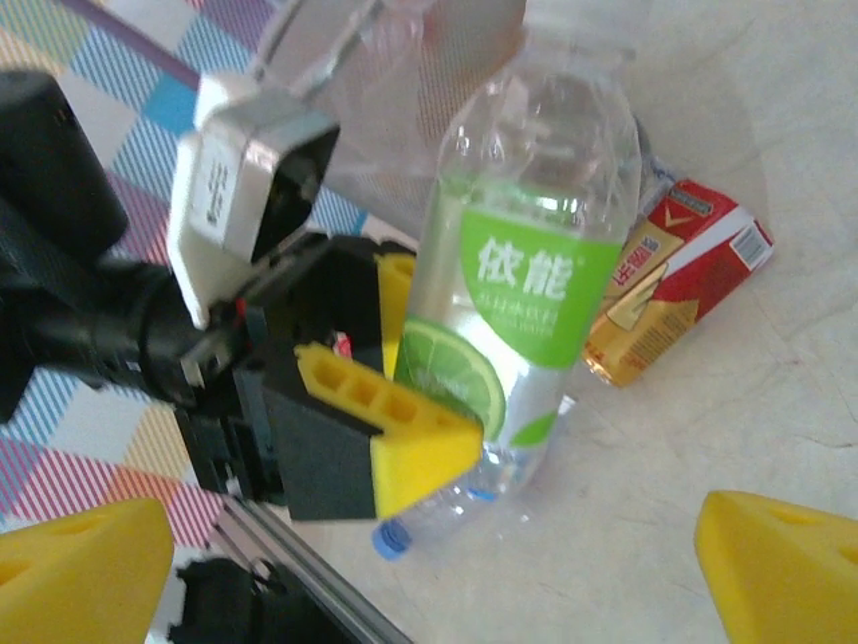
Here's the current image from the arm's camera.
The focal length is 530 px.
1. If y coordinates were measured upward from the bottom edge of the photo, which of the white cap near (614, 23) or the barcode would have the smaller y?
the barcode
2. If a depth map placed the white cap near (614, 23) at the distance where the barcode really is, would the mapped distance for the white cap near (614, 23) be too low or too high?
too high
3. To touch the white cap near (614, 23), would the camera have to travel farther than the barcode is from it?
no
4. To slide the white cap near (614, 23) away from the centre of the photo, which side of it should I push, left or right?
left
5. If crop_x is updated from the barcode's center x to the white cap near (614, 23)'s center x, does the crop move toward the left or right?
left
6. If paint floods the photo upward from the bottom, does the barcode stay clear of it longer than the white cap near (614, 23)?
no
